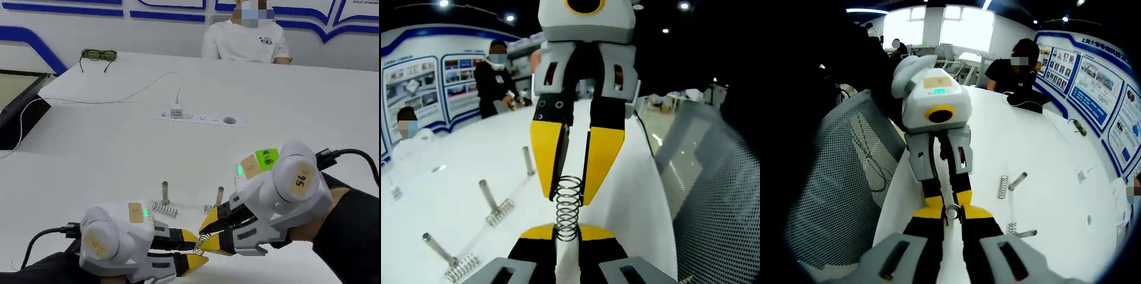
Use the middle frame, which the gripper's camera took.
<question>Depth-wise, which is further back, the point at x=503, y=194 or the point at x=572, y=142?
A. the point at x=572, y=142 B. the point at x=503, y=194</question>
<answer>A</answer>
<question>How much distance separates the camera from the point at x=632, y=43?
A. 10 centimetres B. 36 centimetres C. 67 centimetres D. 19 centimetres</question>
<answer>A</answer>
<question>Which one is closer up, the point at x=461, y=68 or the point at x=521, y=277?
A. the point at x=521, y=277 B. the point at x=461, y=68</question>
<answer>A</answer>
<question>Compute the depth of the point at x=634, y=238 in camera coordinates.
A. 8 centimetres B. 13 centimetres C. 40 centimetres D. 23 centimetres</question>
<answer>B</answer>
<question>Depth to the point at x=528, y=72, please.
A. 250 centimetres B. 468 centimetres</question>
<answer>A</answer>
